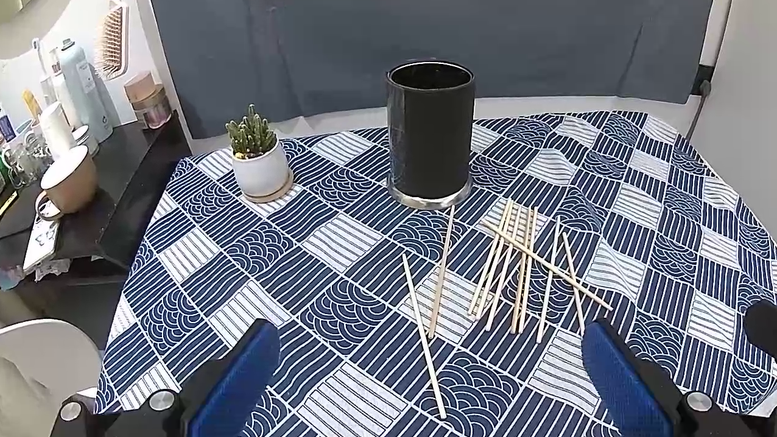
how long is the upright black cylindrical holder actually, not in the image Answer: 19.4 cm
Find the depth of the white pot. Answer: 44.5 cm
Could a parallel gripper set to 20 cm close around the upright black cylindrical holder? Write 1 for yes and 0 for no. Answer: 1
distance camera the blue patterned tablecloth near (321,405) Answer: 29.1 cm
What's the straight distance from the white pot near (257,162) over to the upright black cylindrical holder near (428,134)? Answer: 22.4 cm
